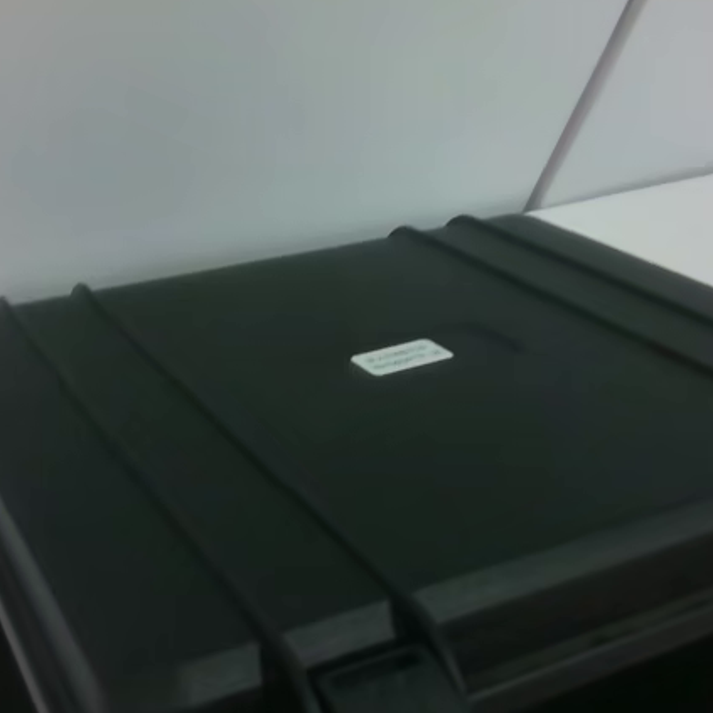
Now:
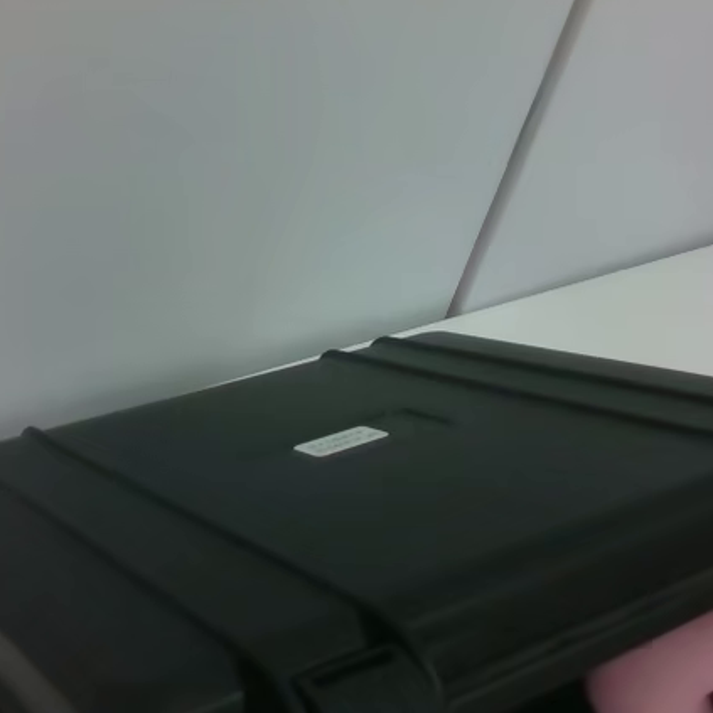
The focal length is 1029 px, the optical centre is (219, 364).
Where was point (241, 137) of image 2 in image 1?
out of view
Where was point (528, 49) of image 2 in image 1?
out of view
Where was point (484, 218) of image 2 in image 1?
[575, 104]
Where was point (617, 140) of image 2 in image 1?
out of view
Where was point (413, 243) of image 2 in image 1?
[497, 126]
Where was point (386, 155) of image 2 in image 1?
[479, 24]
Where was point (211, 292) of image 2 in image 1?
[281, 164]
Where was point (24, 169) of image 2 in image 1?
[97, 9]
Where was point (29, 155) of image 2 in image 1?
out of view
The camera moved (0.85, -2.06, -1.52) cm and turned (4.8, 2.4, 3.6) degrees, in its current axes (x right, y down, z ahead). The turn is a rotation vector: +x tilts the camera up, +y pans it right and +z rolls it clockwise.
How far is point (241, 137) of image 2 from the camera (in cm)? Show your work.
Match in image 1: out of view, so can't triangulate
Estimated depth ~ 48.3 cm
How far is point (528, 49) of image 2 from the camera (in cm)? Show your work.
Match in image 1: out of view, so can't triangulate
Estimated depth ~ 52.9 cm
